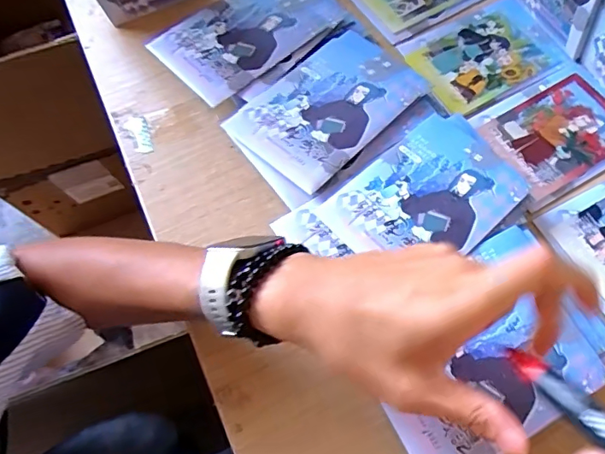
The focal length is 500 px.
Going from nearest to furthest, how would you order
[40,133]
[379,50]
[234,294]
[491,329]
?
[234,294] → [491,329] → [379,50] → [40,133]

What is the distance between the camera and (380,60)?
47.0 centimetres

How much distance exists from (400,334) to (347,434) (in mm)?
151

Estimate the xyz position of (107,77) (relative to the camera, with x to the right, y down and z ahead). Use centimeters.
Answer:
(-19.6, -15.6, 54.9)

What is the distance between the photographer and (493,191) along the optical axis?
381mm

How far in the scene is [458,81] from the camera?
467mm

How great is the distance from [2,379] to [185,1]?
43.3 cm

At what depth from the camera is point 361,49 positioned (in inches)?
18.83

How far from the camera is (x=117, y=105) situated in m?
0.530

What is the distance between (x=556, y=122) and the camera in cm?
42.6

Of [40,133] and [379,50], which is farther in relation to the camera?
[40,133]

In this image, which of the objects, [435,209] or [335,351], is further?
[435,209]

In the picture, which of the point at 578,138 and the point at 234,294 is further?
the point at 578,138

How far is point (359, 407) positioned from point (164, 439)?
1.341 ft

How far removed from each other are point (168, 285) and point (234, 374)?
108mm

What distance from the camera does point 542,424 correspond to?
30.8cm

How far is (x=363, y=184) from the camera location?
1.318ft

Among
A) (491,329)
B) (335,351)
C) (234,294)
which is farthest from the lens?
(491,329)

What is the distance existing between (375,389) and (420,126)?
0.838 feet

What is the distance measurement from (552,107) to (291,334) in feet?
1.105

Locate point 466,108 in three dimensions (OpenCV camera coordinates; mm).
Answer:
(158, -113, 451)

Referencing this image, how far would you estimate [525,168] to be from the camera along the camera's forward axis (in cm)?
41.6

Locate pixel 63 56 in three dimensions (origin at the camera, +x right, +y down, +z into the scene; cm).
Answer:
(-28.4, -20.8, 65.4)
